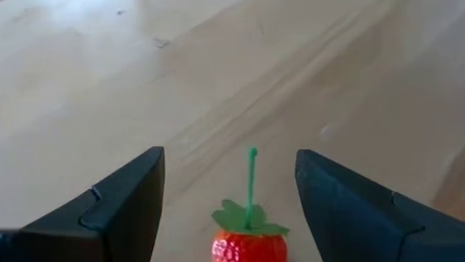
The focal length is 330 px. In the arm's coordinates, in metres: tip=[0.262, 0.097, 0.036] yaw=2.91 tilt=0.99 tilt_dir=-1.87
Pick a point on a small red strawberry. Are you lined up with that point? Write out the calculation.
Small red strawberry: pixel (249, 254)
Going straight down, the gripper lands at: (216, 201)
Offset right in the image ≈ 0.008 m
Offset up in the image ≈ -0.024 m
Image right, in the arm's axes = (cos(yaw), sin(yaw)) = (cos(2.91), sin(2.91)) = (-0.973, 0.230)
Image up, in the arm's axes = (-sin(yaw), cos(yaw)) = (-0.230, -0.973)
Move = offset right · image right + offset up · image up = 0.008 · (-0.973, 0.230) + (-0.024) · (-0.230, -0.973) = (-0.002, 0.025) m
New position = tip + move = (0.262, 0.097) + (-0.002, 0.025) = (0.260, 0.122) m
Length of the move = √((-0.002)² + 0.025²) = 0.025 m
Lined up (within 0.02 m)? 0.025 ≥ 0.02, so no
